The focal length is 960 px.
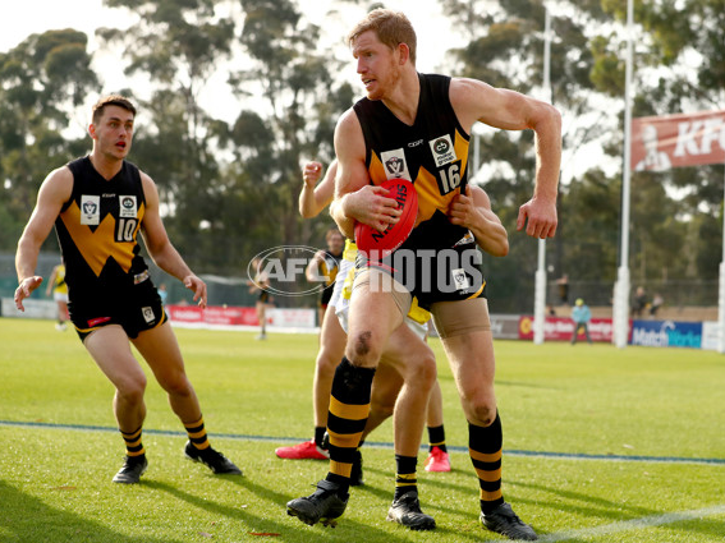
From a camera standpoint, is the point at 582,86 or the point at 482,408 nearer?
the point at 482,408

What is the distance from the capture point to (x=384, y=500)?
5.26 m

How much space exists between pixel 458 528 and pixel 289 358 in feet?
49.4

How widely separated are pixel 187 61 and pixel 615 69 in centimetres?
2188

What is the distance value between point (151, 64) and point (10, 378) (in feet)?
129

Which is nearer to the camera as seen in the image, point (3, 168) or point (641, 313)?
point (641, 313)

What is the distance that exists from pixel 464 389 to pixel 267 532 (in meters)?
1.13

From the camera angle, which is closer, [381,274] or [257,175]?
[381,274]

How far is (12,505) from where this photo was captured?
15.7 feet

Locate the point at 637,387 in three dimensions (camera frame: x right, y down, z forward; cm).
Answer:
(412, 174, 1433)

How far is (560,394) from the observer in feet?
42.4

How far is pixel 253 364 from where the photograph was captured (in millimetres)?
17338

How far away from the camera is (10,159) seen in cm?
5491

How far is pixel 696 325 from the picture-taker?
1244 inches

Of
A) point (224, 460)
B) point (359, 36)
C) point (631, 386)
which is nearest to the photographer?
point (359, 36)

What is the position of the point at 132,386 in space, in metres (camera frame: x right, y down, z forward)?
(-1.33, 0.67, 5.54)

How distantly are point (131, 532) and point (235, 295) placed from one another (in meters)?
36.6

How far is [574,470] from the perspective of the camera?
21.0ft

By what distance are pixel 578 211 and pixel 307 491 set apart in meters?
46.8

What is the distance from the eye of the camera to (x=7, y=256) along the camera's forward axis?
45.8 m

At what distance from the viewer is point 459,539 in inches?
171

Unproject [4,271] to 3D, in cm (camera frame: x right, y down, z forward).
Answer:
(-1692, 0, 4533)

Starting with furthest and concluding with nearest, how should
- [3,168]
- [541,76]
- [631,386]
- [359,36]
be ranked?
[3,168]
[541,76]
[631,386]
[359,36]
